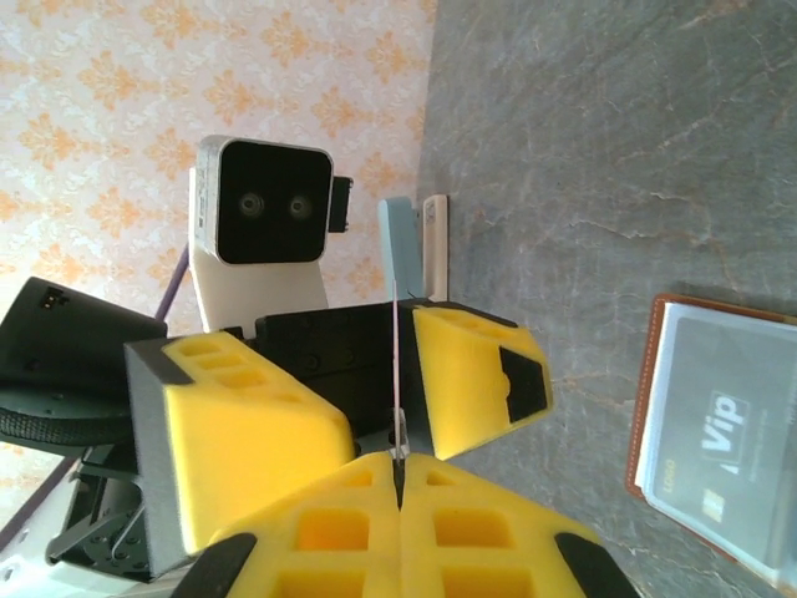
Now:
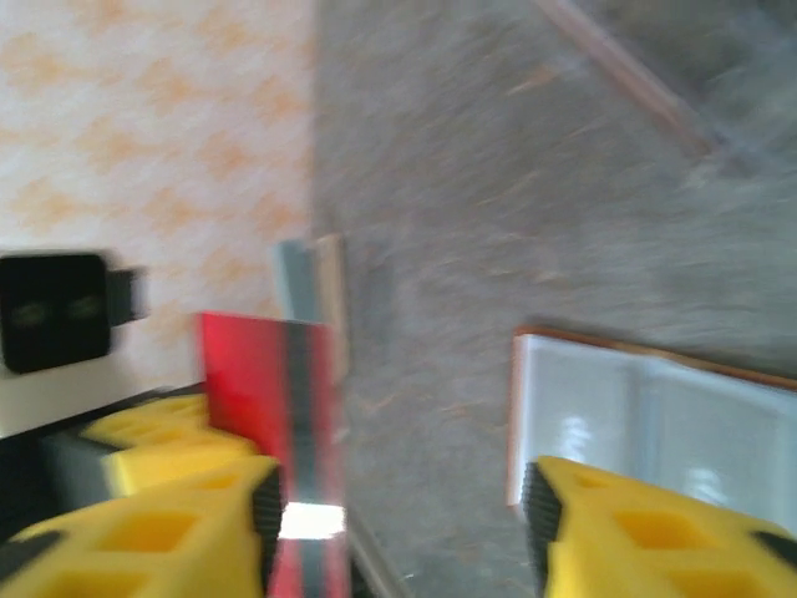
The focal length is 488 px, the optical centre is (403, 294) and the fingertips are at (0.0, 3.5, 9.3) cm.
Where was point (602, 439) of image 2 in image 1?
[758, 424]
